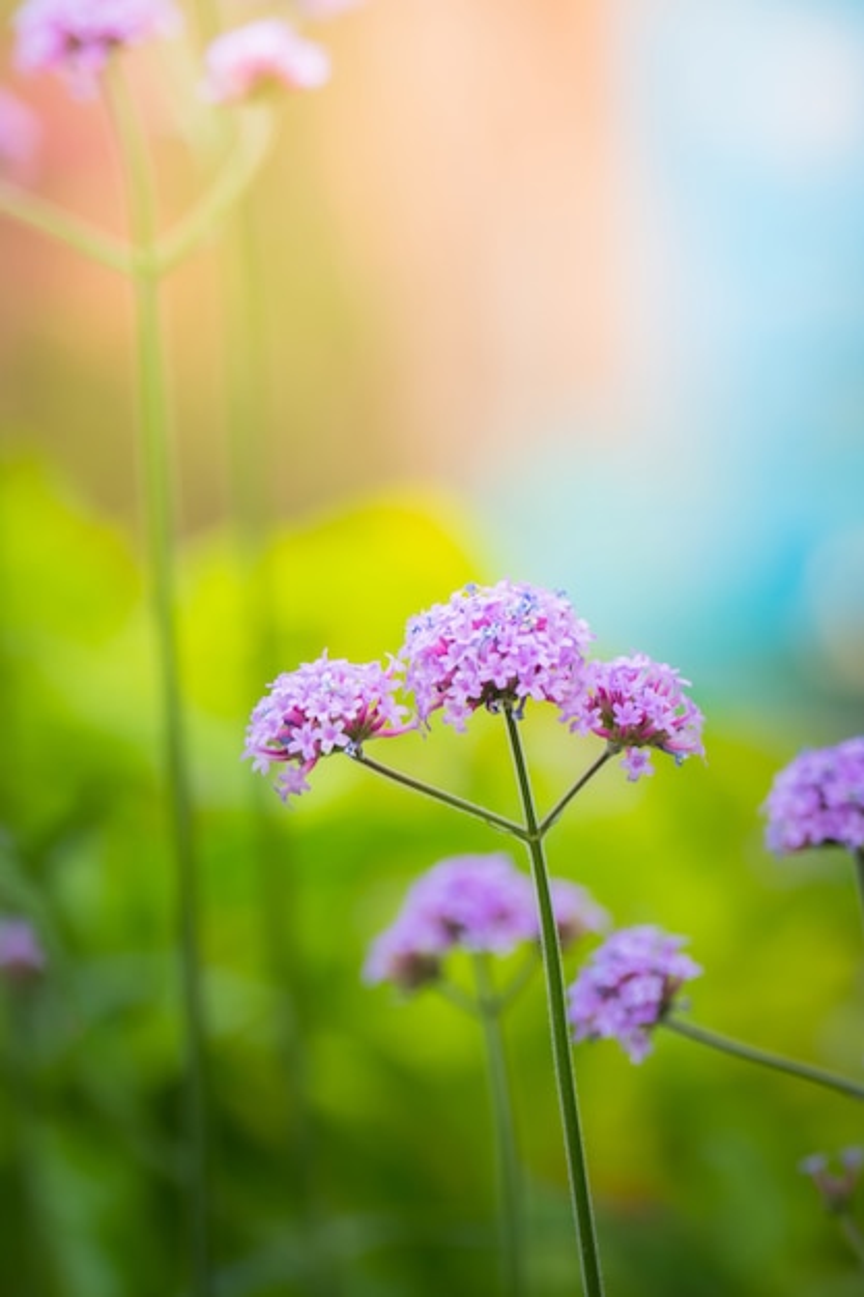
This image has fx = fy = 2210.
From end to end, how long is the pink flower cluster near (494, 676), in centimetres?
5.2
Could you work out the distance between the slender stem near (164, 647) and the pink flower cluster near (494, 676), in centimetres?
12.5
